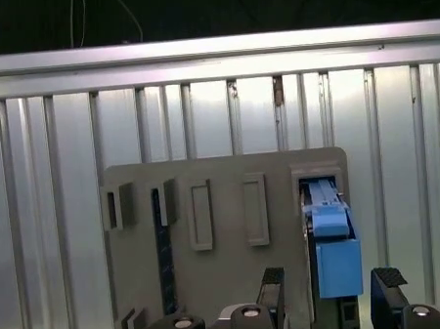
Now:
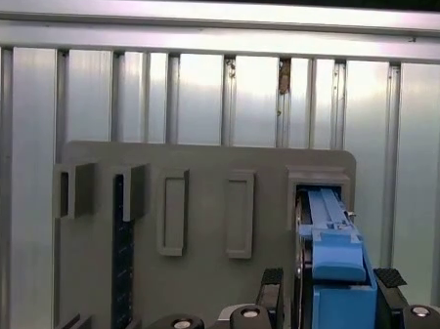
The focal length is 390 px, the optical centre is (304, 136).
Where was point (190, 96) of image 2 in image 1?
[202, 116]
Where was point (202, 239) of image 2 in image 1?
[227, 234]
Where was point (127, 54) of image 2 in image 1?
[146, 88]
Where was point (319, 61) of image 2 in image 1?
[305, 75]
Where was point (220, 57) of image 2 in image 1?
[223, 81]
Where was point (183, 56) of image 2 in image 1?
[192, 84]
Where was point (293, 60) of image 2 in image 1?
[284, 76]
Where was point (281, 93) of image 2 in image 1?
[277, 105]
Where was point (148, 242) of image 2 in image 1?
[183, 242]
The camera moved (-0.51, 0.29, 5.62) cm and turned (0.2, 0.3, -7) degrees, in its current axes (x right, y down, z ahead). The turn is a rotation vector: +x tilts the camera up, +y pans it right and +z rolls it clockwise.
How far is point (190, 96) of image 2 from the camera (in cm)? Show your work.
Same point in image 1: (202, 116)
Lens distortion: small
Corrected for the turn = (202, 116) rotated by (-0.2, -0.3, 7) degrees = (203, 105)
Disparity in x = 203 − 190 = 13 px
Pixels from centre = 203 − 304 = -101 px
Depth = (focal length × move right − pixels from centre × move ahead) / disparity = (390 × (-0.51) − (-101) × 5.62) / 13 = (-198.9 − (-567.62)) / 13 = 368.72 / 13 = 28.4 cm
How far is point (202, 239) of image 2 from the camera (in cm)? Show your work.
Same point in image 1: (227, 234)
Lens distortion: small
Corrected for the turn = (227, 234) rotated by (-0.2, -0.3, 7) degrees = (213, 225)
Disparity in y = 225 − 239 = -14 px
Pixels from centre = 225 − 136 = 89 px
Depth = (focal length × move down − pixels from centre × move ahead) / disparity = (390 × 0.29 − 89 × 5.62) / (-14) = (113.1 − 500.18) / (-14) = -387.08 / (-14) = 27.6 cm
